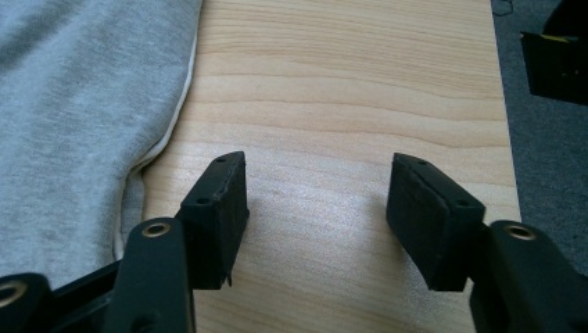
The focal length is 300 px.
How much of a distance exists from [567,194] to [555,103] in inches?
13.84

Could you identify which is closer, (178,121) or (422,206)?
(422,206)

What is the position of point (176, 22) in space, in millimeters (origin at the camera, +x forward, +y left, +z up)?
(142, 55, 68)

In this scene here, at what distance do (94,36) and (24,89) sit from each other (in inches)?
1.40

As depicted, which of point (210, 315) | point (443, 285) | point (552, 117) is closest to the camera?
point (443, 285)

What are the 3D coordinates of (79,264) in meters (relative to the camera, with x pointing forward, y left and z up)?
(0.091, 0.065, -0.030)

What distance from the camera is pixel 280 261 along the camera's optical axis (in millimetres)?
102

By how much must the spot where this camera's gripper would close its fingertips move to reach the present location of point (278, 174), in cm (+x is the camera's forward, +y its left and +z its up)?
(0.6, 1.5, 0.3)

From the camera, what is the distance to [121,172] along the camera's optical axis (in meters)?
0.104

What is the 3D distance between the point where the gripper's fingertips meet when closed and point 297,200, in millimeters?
10

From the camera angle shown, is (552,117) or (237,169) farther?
(552,117)

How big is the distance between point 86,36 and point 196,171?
7.7cm

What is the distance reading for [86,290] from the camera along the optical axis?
6.1 cm

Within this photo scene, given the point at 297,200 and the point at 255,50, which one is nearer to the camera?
the point at 297,200

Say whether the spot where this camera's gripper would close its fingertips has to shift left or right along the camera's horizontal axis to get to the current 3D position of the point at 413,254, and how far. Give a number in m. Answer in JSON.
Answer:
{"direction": "right", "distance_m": 0.023}

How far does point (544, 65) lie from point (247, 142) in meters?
1.359

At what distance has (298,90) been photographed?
139mm

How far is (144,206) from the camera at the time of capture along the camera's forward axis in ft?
0.362

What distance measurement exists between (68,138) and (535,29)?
1597mm

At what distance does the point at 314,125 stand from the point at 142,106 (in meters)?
0.070

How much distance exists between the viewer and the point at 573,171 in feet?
2.882

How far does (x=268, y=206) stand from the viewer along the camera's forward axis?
0.366 ft

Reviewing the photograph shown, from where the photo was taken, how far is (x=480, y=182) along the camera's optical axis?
0.118 meters

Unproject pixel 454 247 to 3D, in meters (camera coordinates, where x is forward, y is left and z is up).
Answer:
(0.067, -0.036, -0.018)

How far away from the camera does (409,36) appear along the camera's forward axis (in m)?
0.159

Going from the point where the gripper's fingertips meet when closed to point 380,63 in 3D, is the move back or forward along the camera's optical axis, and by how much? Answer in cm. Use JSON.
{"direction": "forward", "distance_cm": 3.6}

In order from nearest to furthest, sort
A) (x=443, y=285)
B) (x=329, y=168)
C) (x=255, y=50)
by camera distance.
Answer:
(x=443, y=285), (x=329, y=168), (x=255, y=50)
